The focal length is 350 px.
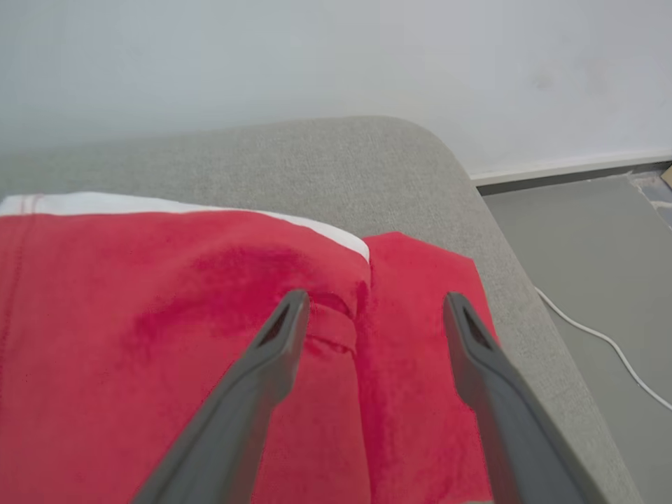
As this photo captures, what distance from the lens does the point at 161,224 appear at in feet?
0.58

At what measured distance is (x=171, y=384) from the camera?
148 mm

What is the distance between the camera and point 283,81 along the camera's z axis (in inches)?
17.55

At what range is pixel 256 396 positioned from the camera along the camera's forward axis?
7.3 centimetres

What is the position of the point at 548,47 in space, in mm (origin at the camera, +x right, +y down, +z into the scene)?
(318, -309, 479)

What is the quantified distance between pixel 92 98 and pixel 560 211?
35.41 inches

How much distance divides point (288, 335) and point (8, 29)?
46.4cm

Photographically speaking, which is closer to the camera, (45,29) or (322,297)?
(322,297)

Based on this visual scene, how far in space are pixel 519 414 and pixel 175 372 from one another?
13.4 centimetres

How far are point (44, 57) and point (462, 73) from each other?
1.643 ft

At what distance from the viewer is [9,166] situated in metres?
0.31

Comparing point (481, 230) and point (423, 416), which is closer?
point (423, 416)

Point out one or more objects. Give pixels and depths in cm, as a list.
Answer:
- grey floor (597, 266): 69.8 cm

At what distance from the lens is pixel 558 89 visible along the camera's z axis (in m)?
0.55

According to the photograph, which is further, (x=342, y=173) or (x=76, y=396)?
(x=342, y=173)

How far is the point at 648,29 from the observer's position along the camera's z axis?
483mm

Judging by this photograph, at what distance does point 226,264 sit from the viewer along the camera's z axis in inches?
6.30

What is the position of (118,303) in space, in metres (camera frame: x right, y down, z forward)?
(-0.091, 0.022, 0.156)
